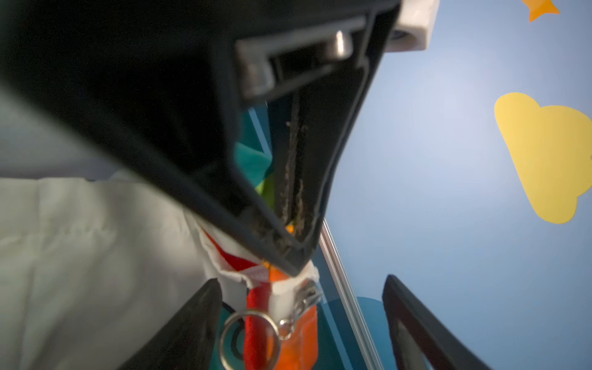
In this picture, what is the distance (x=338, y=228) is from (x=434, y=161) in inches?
9.51

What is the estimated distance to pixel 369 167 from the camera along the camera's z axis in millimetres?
461

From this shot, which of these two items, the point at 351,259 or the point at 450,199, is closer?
the point at 450,199

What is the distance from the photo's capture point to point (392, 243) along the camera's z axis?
45.5 cm

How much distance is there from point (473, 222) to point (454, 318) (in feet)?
0.623

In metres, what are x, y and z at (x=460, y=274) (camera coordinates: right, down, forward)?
(0.329, 0.190, 0.420)

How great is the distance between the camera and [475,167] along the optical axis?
0.410 metres

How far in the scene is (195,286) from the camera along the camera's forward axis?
0.662ft

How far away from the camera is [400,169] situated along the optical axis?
446 millimetres

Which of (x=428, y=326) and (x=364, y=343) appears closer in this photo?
(x=428, y=326)

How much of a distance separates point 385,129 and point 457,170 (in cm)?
16.0

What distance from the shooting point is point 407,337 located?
0.077 m

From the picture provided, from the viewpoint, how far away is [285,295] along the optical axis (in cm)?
8.3

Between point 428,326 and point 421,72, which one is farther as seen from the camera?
point 421,72

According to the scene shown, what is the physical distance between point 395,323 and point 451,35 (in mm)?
514

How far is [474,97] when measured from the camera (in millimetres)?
401

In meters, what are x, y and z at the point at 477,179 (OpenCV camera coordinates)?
(0.354, 0.009, 0.410)

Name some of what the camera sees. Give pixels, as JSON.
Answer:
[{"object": "slider", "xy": [307, 296]}]
